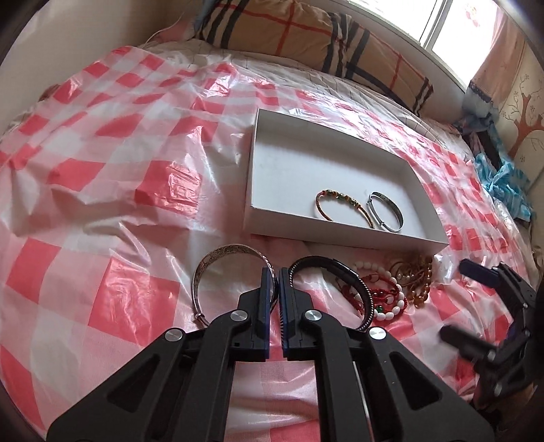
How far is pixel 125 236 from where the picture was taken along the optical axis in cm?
13.3

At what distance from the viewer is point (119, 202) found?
0.139 meters

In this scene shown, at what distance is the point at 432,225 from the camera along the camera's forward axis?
26.1 cm

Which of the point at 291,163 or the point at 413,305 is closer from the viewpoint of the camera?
the point at 413,305

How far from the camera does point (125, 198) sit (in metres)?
0.143

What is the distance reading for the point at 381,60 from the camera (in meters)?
0.665

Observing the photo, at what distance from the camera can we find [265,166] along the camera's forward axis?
0.245 m

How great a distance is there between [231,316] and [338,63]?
98.4cm

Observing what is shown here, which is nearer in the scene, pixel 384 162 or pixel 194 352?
pixel 194 352

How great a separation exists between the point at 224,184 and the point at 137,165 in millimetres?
92

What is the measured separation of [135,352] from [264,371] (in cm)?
8.1

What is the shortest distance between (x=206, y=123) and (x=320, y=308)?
252 mm

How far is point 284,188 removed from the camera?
0.233 meters

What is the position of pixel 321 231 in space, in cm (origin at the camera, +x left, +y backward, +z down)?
(-4.4, -18.2, 0.8)

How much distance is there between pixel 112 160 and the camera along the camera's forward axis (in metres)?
0.167

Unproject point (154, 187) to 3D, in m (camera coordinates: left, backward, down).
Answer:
(0.098, -0.157, -0.029)

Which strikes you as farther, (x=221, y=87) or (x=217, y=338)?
(x=221, y=87)

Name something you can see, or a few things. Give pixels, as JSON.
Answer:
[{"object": "engraved silver bangle", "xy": [217, 265]}, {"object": "black bracelet", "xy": [343, 275]}, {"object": "plaid pillow", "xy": [306, 30]}]
